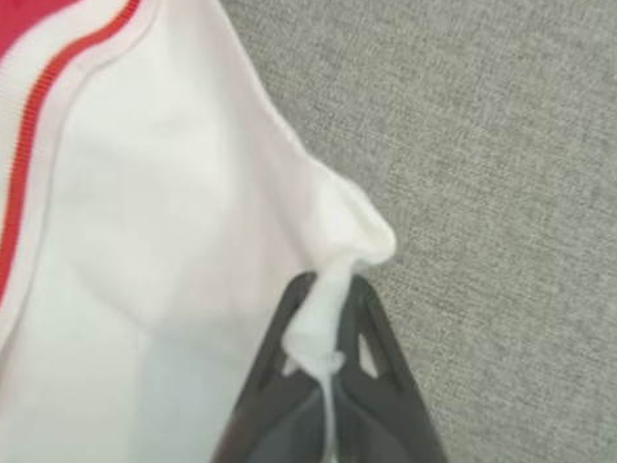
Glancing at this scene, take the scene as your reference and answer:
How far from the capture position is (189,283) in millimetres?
141

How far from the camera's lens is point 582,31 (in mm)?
166

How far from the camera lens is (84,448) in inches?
5.31

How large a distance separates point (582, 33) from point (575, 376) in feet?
0.286

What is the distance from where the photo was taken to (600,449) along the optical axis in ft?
0.475

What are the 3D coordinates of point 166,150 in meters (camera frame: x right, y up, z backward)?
(-0.032, 0.018, -0.143)

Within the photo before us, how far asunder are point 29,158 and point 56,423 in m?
0.058

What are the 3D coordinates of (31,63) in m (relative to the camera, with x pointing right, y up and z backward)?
(-0.063, 0.038, -0.144)

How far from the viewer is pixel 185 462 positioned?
5.31 inches

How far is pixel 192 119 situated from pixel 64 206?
34mm

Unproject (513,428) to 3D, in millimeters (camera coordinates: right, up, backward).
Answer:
(46, -44, -144)

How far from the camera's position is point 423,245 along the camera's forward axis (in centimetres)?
15.0

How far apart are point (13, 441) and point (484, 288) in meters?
0.108

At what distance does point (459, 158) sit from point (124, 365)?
0.091 meters

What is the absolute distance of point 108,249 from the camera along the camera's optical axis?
142 mm

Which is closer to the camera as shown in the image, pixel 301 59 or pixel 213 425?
pixel 213 425

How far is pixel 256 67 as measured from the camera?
0.154 metres

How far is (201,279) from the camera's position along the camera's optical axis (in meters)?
0.140

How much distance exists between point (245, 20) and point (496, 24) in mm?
64
